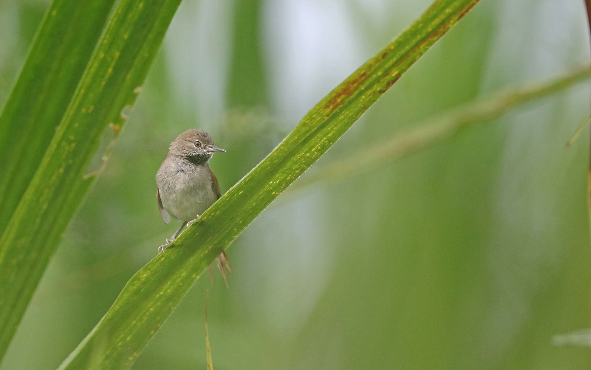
Question: 0.093 metres wide hole, the small grey-brown bird @ (188, 183) pass or not
Return a boolean.
Answer: true

